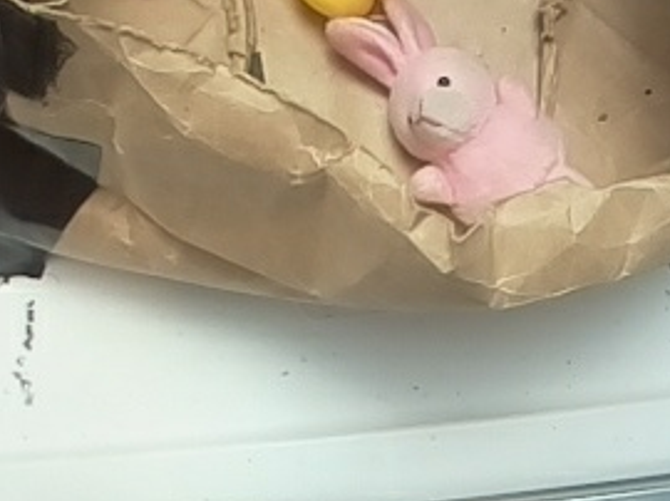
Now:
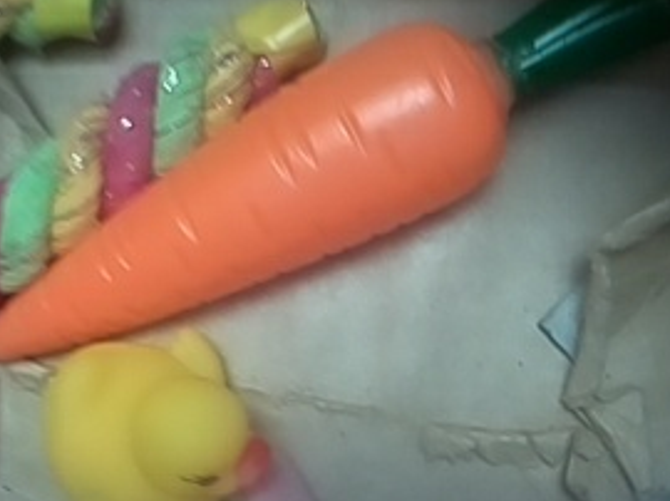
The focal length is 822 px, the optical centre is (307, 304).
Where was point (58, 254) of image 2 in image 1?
out of view
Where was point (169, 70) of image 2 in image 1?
out of view
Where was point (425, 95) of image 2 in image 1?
out of view
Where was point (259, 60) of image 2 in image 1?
out of view
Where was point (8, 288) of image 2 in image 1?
out of view
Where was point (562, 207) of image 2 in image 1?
out of view
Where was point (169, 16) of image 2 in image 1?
out of view
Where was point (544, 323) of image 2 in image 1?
out of view
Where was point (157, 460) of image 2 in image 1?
out of view
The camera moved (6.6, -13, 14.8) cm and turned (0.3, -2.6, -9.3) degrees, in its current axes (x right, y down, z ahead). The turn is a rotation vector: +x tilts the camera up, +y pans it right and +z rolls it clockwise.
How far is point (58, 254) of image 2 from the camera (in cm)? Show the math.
Match in image 1: out of view, so can't triangulate
Depth by eye ~ 13.7 cm
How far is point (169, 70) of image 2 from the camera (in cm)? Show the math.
Match in image 1: out of view, so can't triangulate
Depth by eye ~ 13.5 cm
